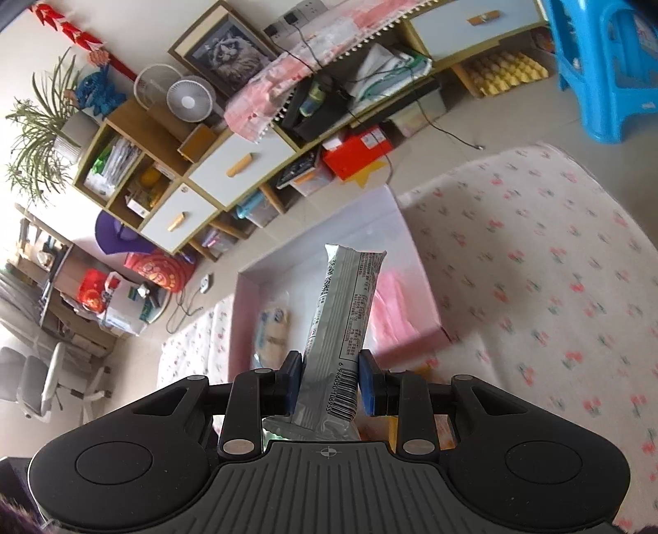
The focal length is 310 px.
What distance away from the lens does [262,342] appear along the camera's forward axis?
14.33 inches

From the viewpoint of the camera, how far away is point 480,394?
77 mm

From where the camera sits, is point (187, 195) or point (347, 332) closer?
point (347, 332)

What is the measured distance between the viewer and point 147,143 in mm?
867

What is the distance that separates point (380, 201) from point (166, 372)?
51.1cm

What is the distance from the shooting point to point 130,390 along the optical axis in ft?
4.808

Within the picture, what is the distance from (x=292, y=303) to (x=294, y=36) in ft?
3.281

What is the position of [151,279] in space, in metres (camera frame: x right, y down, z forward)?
(-0.963, -0.018, 1.459)

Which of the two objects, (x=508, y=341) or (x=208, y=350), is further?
(x=208, y=350)

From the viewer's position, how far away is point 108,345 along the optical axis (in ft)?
6.551

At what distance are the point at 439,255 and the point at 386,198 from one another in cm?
10.1

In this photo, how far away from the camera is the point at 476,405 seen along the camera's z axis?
2.72 inches

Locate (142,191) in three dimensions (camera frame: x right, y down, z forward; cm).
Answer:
(-80.7, -39.5, 110.2)

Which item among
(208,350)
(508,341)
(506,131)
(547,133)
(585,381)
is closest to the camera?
(585,381)

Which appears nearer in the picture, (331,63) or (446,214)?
(446,214)

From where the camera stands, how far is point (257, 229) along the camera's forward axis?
128.8 centimetres

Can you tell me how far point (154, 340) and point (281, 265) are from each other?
1.447m

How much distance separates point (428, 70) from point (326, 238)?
711mm

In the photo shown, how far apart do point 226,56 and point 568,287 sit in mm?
1205

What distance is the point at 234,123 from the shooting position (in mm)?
862

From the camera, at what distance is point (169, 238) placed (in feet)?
3.946

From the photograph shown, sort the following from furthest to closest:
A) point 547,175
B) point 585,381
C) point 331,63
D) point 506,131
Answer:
point 331,63 → point 506,131 → point 547,175 → point 585,381

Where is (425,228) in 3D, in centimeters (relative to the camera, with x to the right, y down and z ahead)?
(10.9, -6.3, 33.5)
